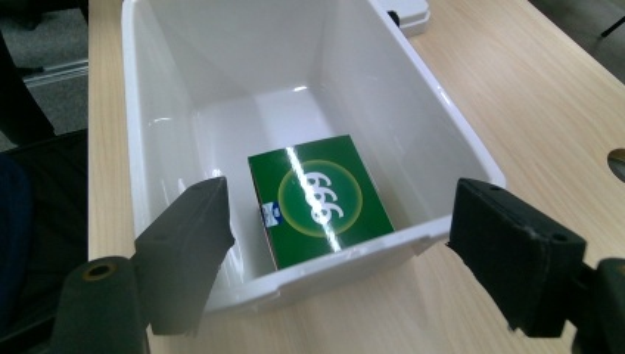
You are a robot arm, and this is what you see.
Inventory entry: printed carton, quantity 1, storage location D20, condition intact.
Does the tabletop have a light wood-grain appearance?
Yes, the tabletop has a light wood-grain appearance.
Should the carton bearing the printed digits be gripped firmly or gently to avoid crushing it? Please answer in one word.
Gently
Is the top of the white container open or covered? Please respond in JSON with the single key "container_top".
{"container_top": "open"}
How much farther off is the bin at (184, 89) than pixel (410, 258)? No need to be exact.
4 cm
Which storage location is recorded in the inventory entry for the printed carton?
The recorded storage location is D20.
What depth would a depth sensor at the camera report for pixel (580, 30)? No need to be exact.
149 cm
Could you estimate how much farther pixel (541, 102) is from the camera than the green box at (317, 199)? No need to be exact.
15 cm
I want to know how far pixel (269, 335) is from the camera. No need to be exact.
24 cm
